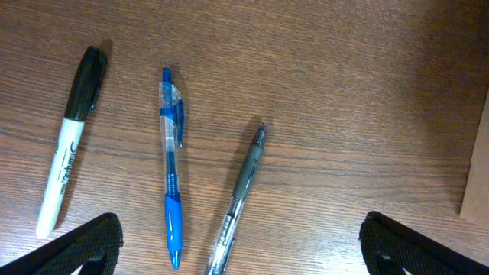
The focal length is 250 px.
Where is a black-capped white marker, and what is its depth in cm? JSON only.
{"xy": [89, 76], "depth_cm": 16.1}
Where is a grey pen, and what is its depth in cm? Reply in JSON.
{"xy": [225, 241], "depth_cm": 17.9}
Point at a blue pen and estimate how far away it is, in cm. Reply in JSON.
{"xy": [172, 117], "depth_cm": 16.9}
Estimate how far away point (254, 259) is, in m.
0.191
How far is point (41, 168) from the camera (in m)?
0.174
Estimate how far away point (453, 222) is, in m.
0.203
